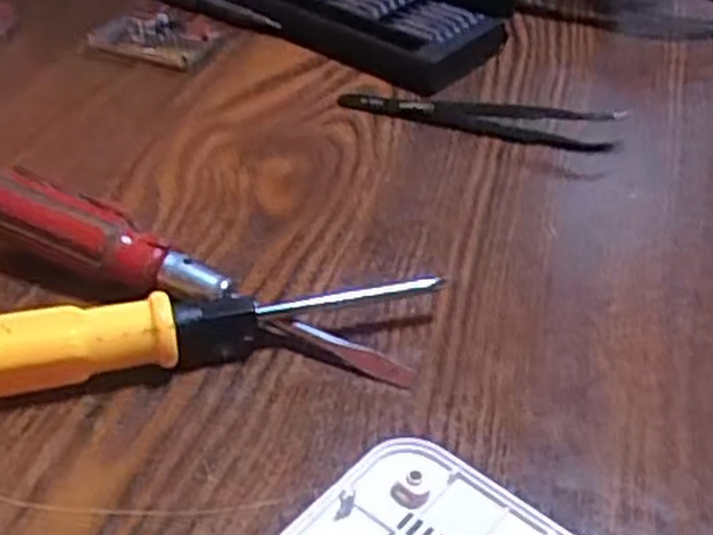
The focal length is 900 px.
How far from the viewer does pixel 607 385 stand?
0.260 metres

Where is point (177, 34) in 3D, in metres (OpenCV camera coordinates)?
(-0.079, -0.103, 0.401)

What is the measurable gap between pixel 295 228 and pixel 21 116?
125 millimetres

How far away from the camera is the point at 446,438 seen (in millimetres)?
239

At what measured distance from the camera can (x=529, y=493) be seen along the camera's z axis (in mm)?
224

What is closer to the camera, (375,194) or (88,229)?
(88,229)

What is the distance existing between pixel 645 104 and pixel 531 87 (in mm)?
49

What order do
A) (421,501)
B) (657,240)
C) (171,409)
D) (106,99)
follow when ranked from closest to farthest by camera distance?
(421,501)
(171,409)
(657,240)
(106,99)

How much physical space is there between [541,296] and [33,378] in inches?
6.04

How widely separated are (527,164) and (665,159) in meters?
0.055

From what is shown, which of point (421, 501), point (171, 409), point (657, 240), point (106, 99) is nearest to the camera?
point (421, 501)

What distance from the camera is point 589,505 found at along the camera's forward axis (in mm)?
225

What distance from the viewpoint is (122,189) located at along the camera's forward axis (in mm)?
312

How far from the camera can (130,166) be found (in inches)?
12.90

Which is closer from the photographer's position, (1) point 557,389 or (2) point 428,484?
(2) point 428,484

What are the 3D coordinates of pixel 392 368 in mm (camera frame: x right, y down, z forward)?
(10, 28, 252)

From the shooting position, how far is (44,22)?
0.408 metres

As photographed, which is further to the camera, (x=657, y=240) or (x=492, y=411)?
(x=657, y=240)

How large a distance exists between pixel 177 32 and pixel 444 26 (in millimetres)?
118

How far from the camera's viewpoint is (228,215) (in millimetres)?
303

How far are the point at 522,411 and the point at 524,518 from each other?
4.0cm

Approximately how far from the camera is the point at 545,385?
25.7cm

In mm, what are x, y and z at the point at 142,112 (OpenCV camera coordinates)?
(-85, -61, 358)
